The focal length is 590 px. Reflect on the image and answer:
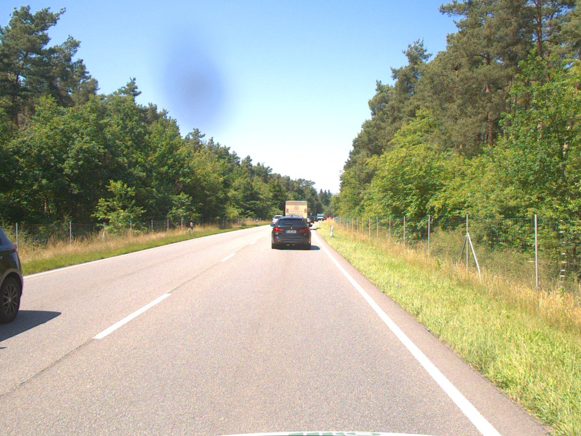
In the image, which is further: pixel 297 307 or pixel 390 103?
pixel 390 103

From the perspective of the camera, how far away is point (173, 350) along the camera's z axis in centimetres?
672

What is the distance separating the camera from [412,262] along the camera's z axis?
18.6m

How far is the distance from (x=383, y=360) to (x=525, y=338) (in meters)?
2.07

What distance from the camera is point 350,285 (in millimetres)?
13068

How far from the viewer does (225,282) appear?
13.5m

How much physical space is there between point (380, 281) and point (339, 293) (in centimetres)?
215

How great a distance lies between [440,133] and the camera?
46.9 meters

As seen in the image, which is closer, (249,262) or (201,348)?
(201,348)

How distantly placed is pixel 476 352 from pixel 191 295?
626 centimetres

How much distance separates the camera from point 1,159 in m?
32.4

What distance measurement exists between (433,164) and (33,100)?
3697 centimetres

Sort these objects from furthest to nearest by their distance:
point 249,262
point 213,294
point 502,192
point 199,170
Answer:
point 199,170 → point 502,192 → point 249,262 → point 213,294

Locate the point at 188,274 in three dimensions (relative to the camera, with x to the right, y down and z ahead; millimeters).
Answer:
(-2629, 1388, 15158)

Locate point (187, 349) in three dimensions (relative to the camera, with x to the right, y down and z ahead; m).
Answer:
(-1.19, 1.44, 6.79)

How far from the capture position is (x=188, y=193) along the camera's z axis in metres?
62.7

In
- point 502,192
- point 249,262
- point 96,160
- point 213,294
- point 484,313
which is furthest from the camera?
point 96,160

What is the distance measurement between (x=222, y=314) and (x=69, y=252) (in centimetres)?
1573

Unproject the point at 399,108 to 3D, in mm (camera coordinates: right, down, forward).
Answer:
(13052, -12368, 69494)

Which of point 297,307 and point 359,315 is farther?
point 297,307

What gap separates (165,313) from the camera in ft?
30.2

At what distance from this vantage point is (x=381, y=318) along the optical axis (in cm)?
893

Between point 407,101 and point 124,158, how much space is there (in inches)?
1385
